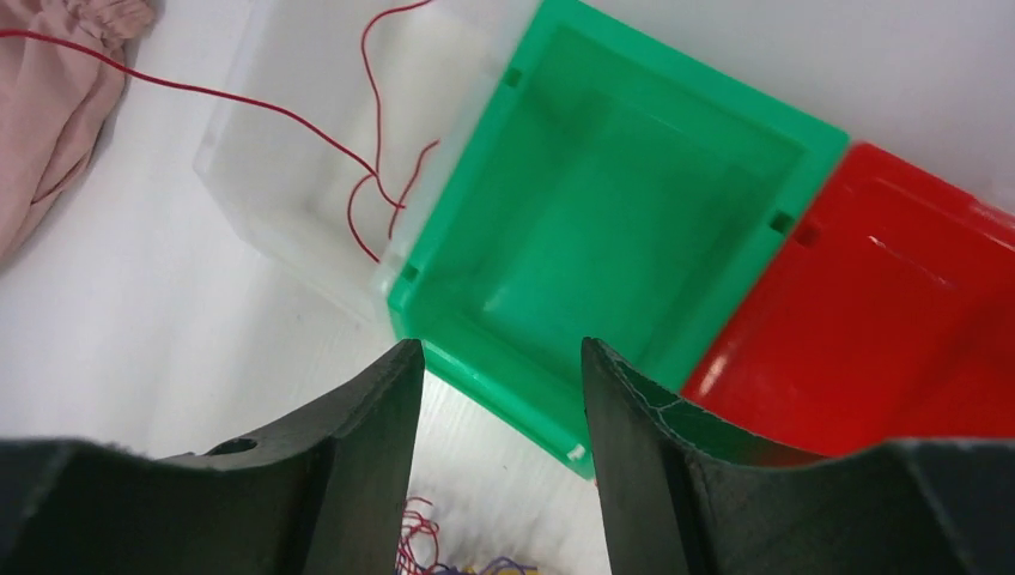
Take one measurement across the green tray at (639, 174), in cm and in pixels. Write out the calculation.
Real size ≈ 17.7 cm
Edges: (510, 422), (699, 63)
Size in pixels = √((699 − 510)² + (422 − 63)²) = 406 px
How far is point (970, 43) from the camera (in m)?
0.223
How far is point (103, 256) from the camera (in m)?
0.376
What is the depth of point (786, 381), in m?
0.256
